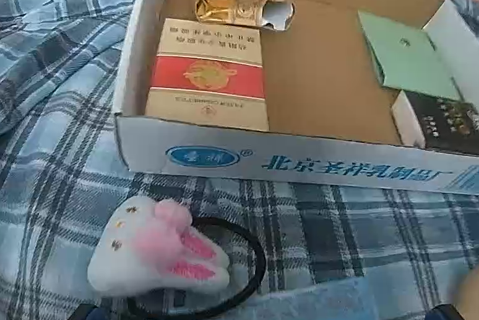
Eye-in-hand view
To keep a napkin apart from the plush bunny, which side of the photo, right or left, should it be placed on?
=> Right.
Suppose two grippers wait at opposite side edges of the image. Which one, left or right, has the shorter reach to the plush bunny?
=> Left.
